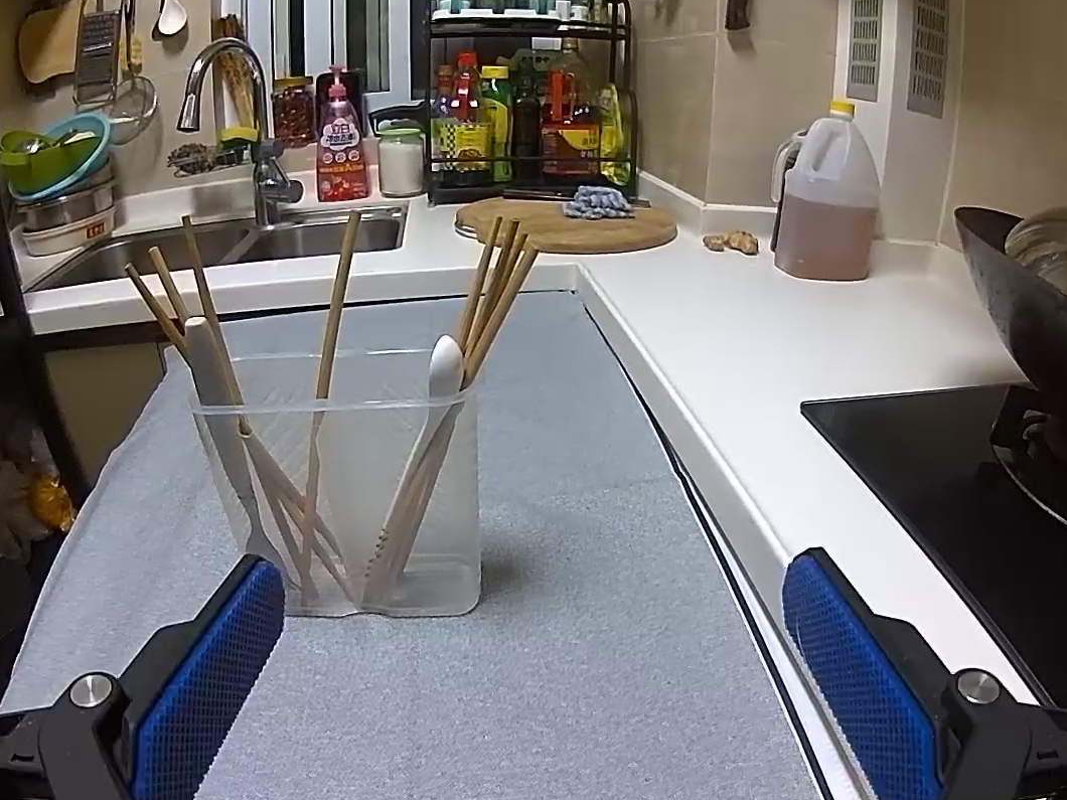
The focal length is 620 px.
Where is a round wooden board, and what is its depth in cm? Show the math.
Location: (651, 228)
Opposite edges: (456, 220), (675, 235)
Size in pixels = sqrt((675 - 456)^2 + (235 - 220)^2) = 220 px
Physical size ≈ 34.0 cm
Depth = focal length * physical size / size in pixels = 620 * 34.0 / 220 = 95.8 cm
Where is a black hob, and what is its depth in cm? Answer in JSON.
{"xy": [981, 528], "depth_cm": 31.8}
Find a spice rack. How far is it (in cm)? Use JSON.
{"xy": [494, 37], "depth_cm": 109.6}
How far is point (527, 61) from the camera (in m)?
1.11
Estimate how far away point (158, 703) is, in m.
0.07
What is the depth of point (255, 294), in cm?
73.5
